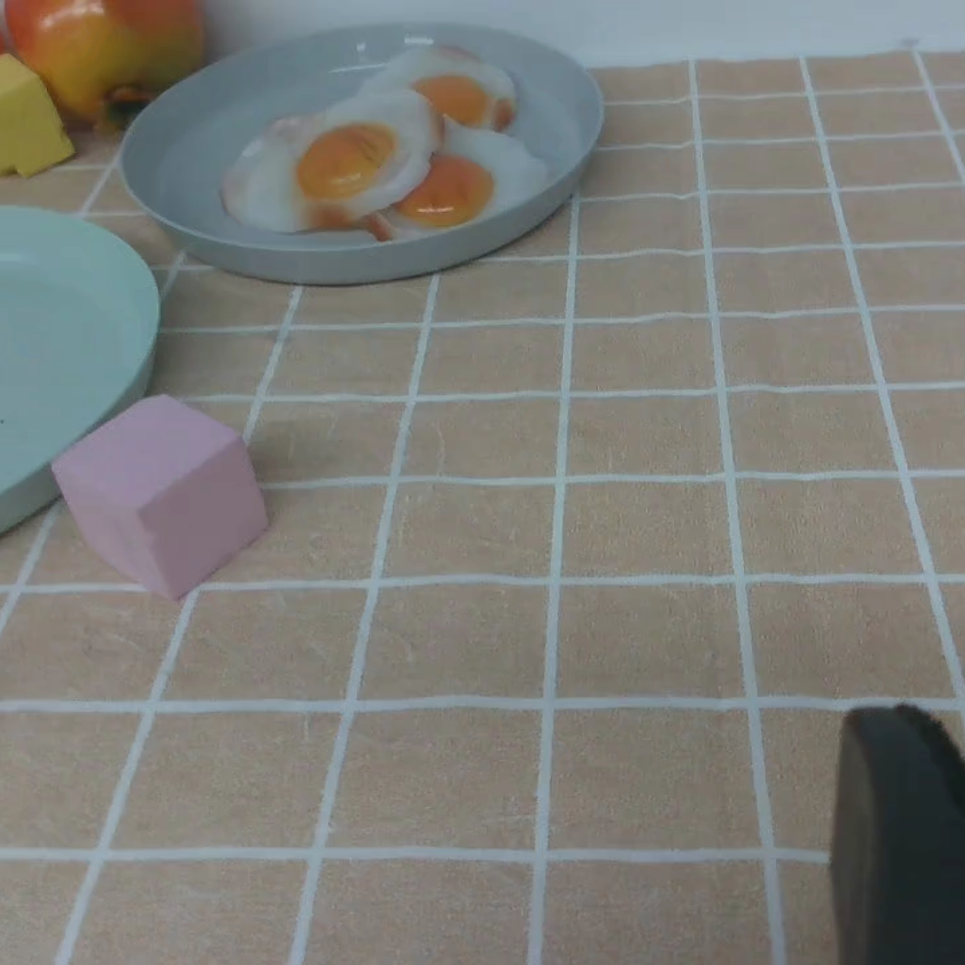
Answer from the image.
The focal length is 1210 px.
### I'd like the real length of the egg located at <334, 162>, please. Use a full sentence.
The overall length of the egg located at <334, 162> works out to 8.9 centimetres.

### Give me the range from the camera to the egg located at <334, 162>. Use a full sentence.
From where the picture was taken, the egg located at <334, 162> is about 45.6 centimetres away.

